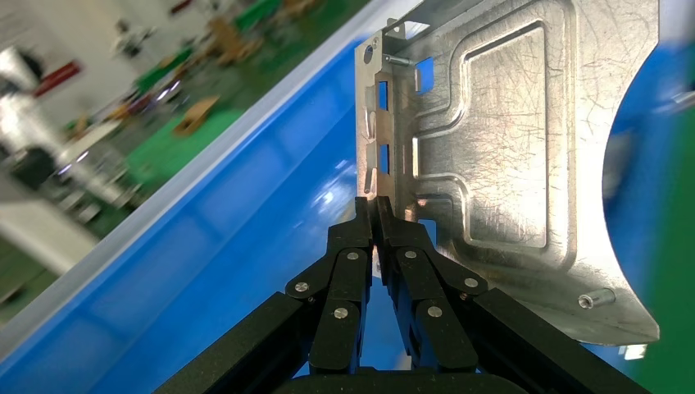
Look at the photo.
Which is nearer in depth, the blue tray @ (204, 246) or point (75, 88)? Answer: The blue tray @ (204, 246) is the nearer one.
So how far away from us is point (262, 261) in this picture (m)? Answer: Maybe 0.371 metres.
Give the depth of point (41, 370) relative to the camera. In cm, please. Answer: The depth is 28.7 centimetres.
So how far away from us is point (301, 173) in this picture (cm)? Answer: Roughly 45.6 centimetres.
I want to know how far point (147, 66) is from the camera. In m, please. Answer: 4.561 metres or so.
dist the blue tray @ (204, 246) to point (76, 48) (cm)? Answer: That's roughly 522.5 centimetres.
